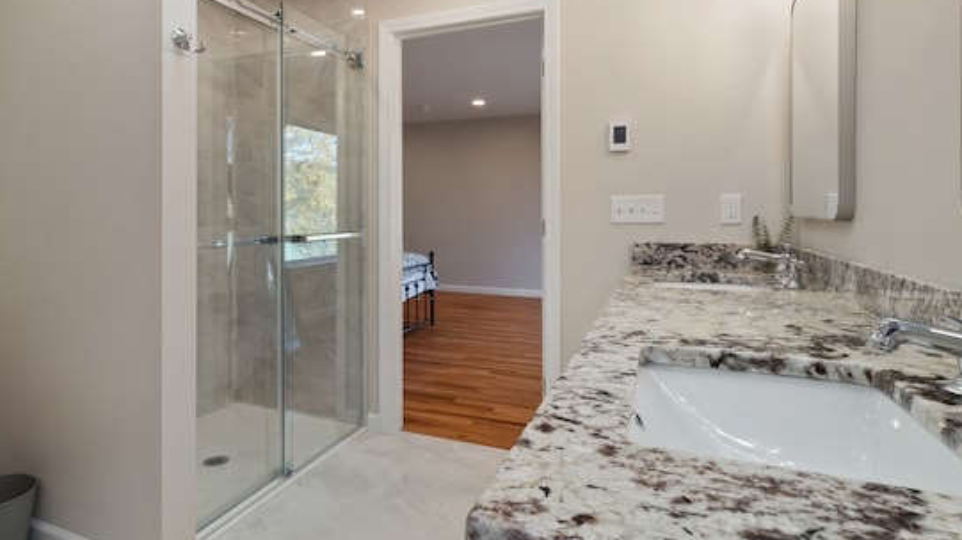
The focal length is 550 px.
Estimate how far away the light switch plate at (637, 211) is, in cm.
237.3
